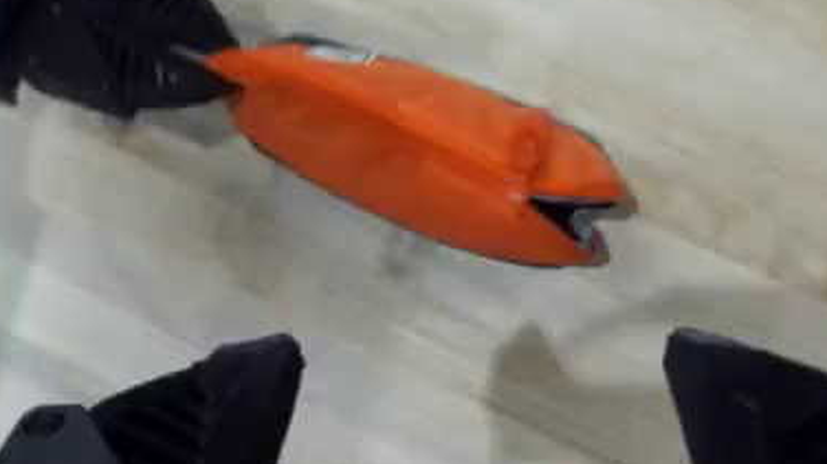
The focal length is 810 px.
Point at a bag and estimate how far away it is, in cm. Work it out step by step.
Pixel: (403, 135)
Edges: (378, 215), (434, 71)
Apparent size = sqrt((434 - 378)**2 + (215 - 71)**2) = 155 px
Real size ~ 8.1 cm
Depth = focal length * real size / apparent size = 810 * 8.1 / 155 = 42.3 cm
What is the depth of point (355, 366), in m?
0.483
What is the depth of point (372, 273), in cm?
48.3
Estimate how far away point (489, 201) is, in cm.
38.8
